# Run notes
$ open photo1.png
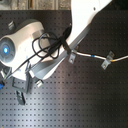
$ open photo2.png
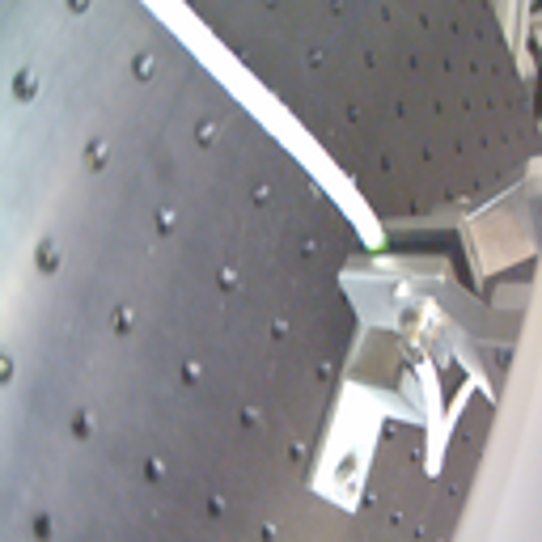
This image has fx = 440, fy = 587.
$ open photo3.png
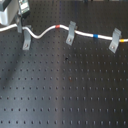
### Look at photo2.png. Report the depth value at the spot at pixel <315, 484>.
6.1 inches

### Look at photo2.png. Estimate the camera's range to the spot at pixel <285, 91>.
5.9 inches

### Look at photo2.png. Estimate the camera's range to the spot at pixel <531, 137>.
11.7 inches

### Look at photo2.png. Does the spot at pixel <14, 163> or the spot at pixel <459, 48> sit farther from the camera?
the spot at pixel <459, 48>

